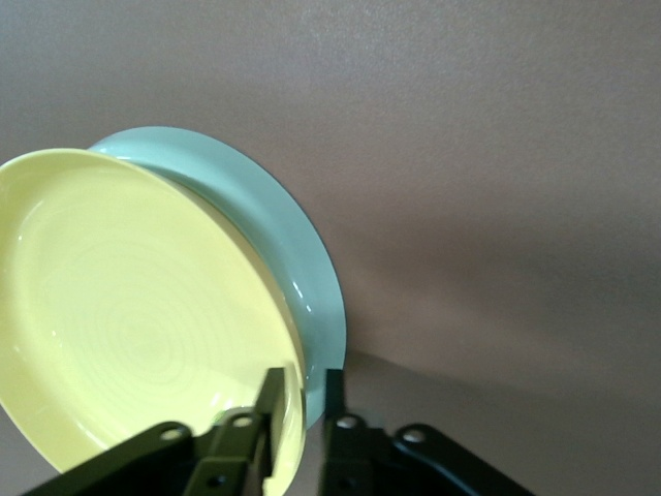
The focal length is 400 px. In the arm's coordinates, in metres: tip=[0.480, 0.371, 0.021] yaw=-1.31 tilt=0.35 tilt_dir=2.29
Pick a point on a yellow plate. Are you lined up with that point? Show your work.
Yellow plate: at (134, 319)
Spot straight below the gripper: (306, 395)
Gap right in the picture ≈ -0.092 m
Gap up in the picture ≈ 0.017 m
Picture right, in the arm's axes = (cos(yaw), sin(yaw)) = (cos(-1.31), sin(-1.31)) = (0.258, -0.966)
Picture up, in the arm's axes = (-sin(yaw), cos(yaw)) = (0.966, 0.258)
Move = gap right × picture right + gap up × picture up = -0.092 × (0.258, -0.966) + 0.017 × (0.966, 0.258) = (-0.007, 0.093) m
Target = tip + move = (0.480, 0.371) + (-0.007, 0.093) = (0.473, 0.464) m
Distance to move = √((-0.007)² + 0.093²) = 0.093 m
Lined up (within 0.02 m)? 0.093 ≥ 0.02, so no
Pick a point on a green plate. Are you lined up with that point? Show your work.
Green plate: at (278, 226)
Spot straight below the gripper: (306, 395)
Gap right in the picture ≈ -0.020 m
Gap up in the picture ≈ 0.064 m
Picture right, in the arm's axes = (cos(yaw), sin(yaw)) = (cos(-1.31), sin(-1.31)) = (0.258, -0.966)
Picture up, in the arm's axes = (-sin(yaw), cos(yaw)) = (0.966, 0.258)
Move = gap right × picture right + gap up × picture up = -0.020 × (0.258, -0.966) + 0.064 × (0.966, 0.258) = (0.057, 0.036) m
Target = tip + move = (0.480, 0.371) + (0.057, 0.036) = (0.537, 0.407) m
Distance to move = √(0.057² + 0.036²) = 0.067 m
Lined up (within 0.02 m)? 0.067 ≥ 0.02, so no
